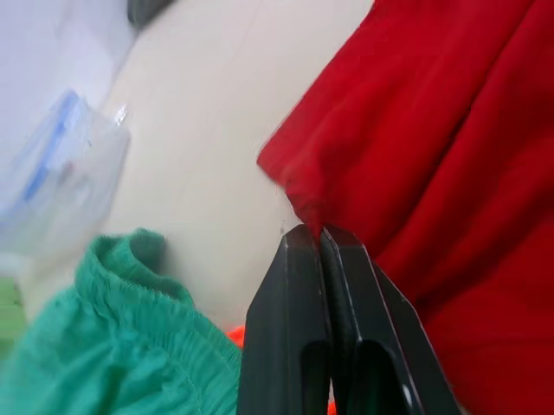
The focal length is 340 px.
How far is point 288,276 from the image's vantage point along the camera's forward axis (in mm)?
66

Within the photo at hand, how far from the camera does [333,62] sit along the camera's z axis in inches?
6.55

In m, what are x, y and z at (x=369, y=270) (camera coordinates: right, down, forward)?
(0.019, 0.013, 0.069)

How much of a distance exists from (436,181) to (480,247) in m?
0.02

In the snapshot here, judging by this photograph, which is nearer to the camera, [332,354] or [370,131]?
[332,354]

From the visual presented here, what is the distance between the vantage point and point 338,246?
0.242ft

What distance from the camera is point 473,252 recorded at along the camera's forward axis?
0.274 feet

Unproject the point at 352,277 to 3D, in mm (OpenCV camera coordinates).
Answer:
(15, 14, 67)

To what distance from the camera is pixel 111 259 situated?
0.15 meters

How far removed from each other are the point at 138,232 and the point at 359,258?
135mm

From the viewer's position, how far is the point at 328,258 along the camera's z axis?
0.07 meters

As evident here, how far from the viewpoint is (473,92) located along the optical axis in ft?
0.32

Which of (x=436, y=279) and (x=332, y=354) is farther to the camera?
(x=436, y=279)

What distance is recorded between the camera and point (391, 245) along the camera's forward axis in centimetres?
9.3

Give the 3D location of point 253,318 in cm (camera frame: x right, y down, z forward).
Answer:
(-0.4, 2.1, 6.4)

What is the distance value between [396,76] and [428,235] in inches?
2.65

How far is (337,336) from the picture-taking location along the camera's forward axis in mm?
62

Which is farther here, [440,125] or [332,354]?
[440,125]

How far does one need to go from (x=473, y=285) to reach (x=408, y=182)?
0.03 meters

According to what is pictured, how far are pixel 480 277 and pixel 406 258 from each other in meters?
0.02
